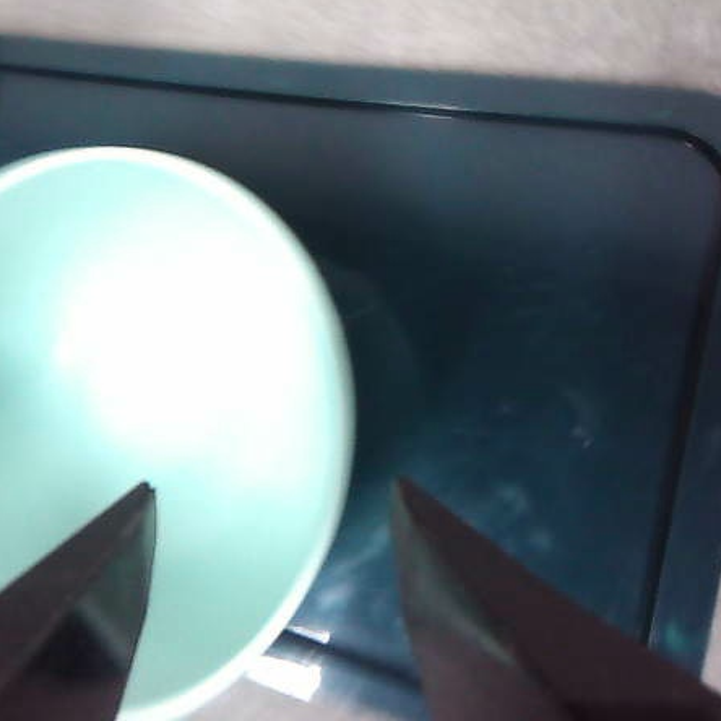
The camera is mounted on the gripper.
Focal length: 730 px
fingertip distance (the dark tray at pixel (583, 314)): 10.0 centimeters
